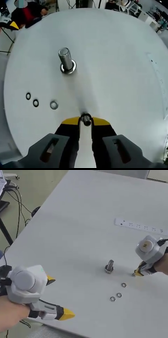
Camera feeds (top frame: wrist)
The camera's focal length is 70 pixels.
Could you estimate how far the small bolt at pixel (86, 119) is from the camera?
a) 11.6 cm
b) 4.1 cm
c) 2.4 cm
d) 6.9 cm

a) 11.6 cm

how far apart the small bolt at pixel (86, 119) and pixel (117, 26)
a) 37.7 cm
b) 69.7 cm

a) 37.7 cm

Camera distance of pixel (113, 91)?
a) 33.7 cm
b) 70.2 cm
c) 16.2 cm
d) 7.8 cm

c) 16.2 cm

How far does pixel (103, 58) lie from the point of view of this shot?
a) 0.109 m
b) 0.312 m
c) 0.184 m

c) 0.184 m

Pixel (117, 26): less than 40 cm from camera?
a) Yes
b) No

a) Yes

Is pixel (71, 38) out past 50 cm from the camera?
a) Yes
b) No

b) No

